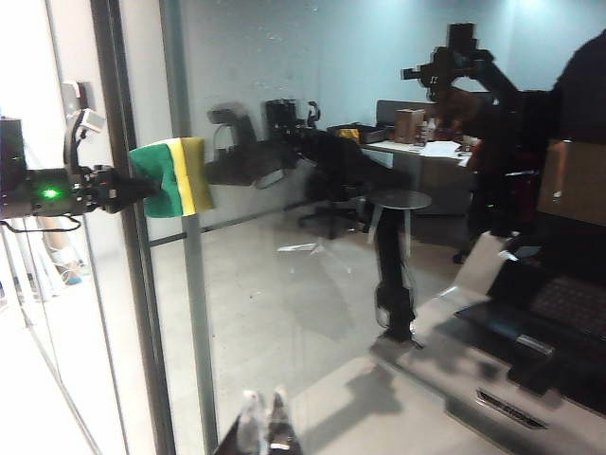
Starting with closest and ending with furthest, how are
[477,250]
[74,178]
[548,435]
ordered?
[74,178]
[548,435]
[477,250]

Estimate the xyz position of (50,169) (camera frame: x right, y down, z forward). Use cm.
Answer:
(-30.4, -6.7, 51.0)

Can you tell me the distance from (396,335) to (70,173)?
86.5cm

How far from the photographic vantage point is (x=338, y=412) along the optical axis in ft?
3.077

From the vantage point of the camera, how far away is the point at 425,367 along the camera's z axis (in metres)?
1.034

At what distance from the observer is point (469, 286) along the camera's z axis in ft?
4.396

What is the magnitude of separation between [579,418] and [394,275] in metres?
0.478

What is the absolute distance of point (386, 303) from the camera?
109.9 centimetres

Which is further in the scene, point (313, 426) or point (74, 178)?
point (313, 426)

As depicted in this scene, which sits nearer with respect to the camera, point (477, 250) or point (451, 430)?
point (451, 430)

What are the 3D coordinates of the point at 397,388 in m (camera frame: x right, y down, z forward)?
(0.207, 0.377, 1.008)

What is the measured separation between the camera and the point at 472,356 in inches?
41.92

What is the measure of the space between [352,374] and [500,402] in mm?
328

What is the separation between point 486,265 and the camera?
4.458ft

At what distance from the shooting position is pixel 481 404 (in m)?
0.924

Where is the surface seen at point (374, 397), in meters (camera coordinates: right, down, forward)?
(0.150, 0.389, 0.981)

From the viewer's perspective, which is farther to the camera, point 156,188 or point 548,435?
point 548,435

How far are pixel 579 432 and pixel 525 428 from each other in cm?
10.5

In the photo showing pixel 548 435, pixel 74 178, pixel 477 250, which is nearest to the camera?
pixel 74 178

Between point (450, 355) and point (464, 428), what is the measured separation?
0.202m

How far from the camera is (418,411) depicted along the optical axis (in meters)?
0.940

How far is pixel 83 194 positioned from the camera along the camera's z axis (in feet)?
1.704

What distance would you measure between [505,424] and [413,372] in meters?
0.217
